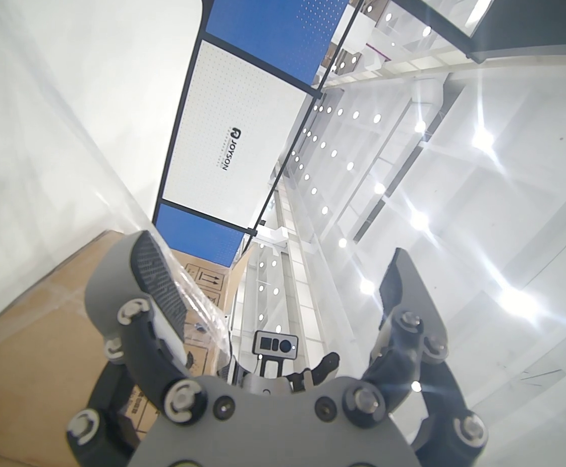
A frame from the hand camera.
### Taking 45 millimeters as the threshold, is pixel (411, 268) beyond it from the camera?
yes

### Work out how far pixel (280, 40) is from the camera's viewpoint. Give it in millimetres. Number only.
1844

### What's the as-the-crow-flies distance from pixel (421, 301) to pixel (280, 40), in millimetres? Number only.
2327

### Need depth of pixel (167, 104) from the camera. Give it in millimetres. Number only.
317

